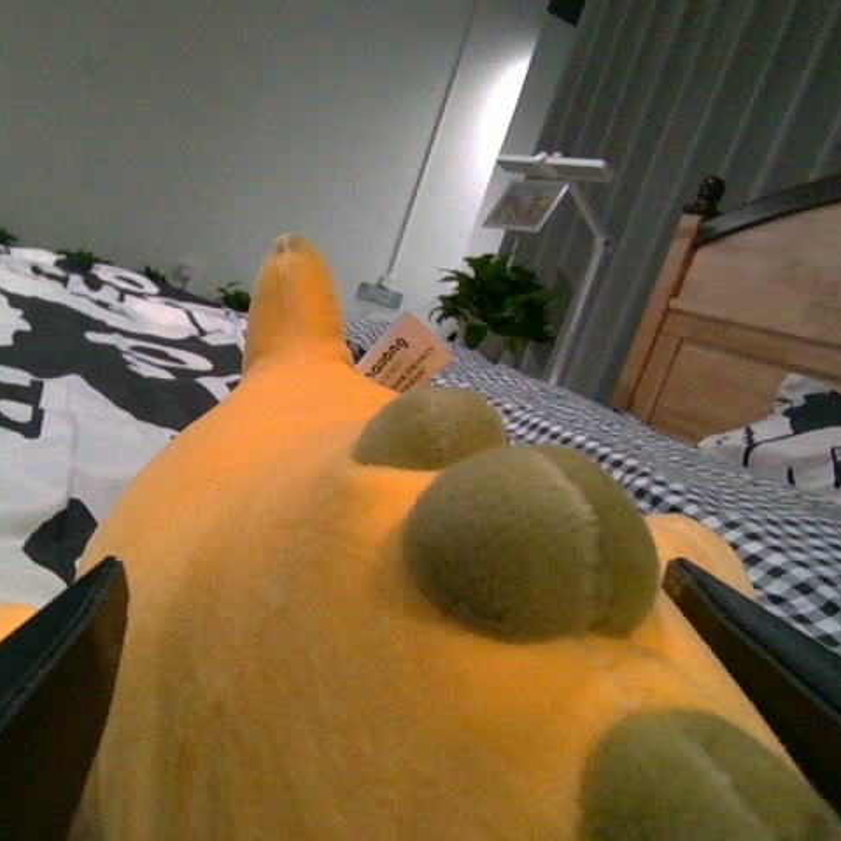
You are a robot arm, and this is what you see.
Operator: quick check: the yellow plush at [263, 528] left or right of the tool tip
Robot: left
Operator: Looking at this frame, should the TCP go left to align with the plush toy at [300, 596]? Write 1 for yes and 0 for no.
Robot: 1
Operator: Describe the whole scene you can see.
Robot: A large yellow-orange plush with olive-green bumps fills the foreground, with dark gripper fingers on either side of it. It is on a bed with black-and-white bedding, part of it checked, and there is a wooden headboard on the right. Behind the bed are a pale wall, a grey curtain, a leafy green plant and a white stand.
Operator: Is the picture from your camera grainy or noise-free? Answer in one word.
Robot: Grainy
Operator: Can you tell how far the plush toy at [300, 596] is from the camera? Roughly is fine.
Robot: 8 centimetres
